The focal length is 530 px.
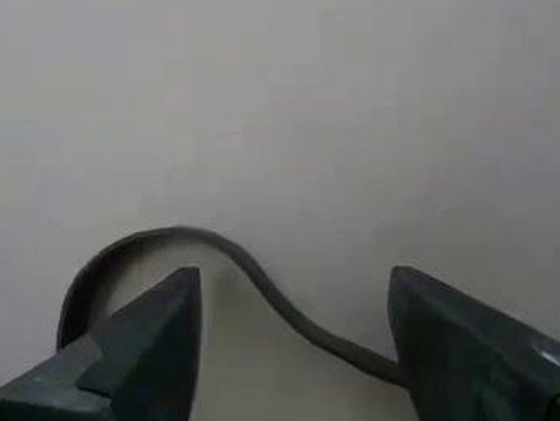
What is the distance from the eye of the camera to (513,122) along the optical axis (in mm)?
120

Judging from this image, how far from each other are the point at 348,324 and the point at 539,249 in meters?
0.046

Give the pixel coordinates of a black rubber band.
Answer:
(268,290)

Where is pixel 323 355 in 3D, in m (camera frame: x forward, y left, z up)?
(0.122, -0.010, -0.033)

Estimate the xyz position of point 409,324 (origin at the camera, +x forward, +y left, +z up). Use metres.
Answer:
(0.097, -0.023, -0.020)

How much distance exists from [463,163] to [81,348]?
0.294 feet

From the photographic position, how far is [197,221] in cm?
12.2

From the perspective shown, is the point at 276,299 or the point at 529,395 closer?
the point at 529,395

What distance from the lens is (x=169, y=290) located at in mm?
93

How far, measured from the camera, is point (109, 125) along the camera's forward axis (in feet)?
0.401

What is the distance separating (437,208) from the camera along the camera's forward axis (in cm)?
12.1

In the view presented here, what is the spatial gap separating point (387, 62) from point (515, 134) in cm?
3.3

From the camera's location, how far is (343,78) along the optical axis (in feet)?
0.397

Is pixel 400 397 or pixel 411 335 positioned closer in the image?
pixel 411 335

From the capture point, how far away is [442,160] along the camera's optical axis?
0.121 metres

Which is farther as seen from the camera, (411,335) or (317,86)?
(317,86)

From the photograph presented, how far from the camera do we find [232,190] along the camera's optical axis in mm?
122

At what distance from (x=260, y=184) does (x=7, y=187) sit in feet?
0.201
